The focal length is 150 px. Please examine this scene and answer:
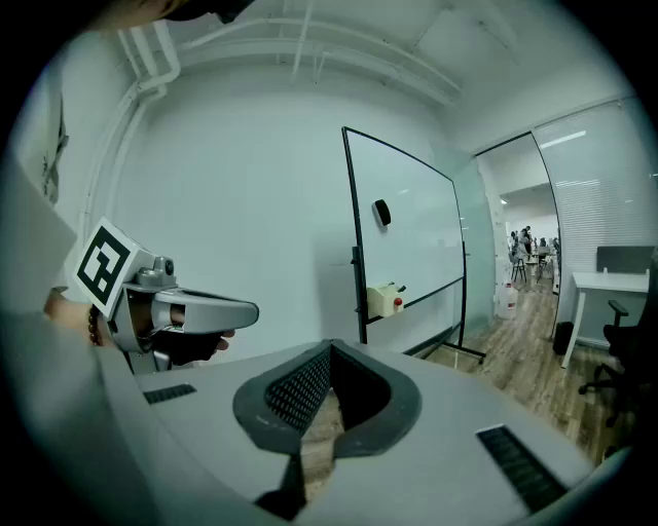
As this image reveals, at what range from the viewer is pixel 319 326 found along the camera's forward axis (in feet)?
3.766

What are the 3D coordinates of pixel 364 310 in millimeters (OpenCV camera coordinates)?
(141, 205, 623)

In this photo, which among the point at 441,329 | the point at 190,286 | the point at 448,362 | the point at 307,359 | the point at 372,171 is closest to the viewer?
the point at 307,359

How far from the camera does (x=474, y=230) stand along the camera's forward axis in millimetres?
1355

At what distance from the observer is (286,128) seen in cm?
104.2

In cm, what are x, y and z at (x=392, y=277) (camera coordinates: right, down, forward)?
(28.7, 7.5, 69.1)

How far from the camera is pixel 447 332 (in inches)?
62.61

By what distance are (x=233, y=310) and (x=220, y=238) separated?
3.328 ft

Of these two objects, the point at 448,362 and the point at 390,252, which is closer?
the point at 390,252

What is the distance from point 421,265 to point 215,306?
92.1cm

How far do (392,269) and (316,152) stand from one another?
3.686 feet

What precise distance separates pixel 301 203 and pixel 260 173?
382 mm

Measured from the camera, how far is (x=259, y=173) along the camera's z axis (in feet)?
3.208

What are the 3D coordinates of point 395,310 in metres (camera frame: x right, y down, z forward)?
(0.250, 0.190, 0.560)

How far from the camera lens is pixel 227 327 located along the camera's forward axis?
12.1cm

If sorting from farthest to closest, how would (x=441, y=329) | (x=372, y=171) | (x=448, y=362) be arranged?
1. (x=441, y=329)
2. (x=448, y=362)
3. (x=372, y=171)

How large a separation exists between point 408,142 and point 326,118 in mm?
937

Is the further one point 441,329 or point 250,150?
point 441,329

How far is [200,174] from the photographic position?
32.59 inches

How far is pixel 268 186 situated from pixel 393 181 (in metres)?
0.825

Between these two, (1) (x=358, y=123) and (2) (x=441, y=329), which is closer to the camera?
(1) (x=358, y=123)

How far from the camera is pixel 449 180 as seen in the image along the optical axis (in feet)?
3.560

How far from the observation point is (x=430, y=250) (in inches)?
33.60
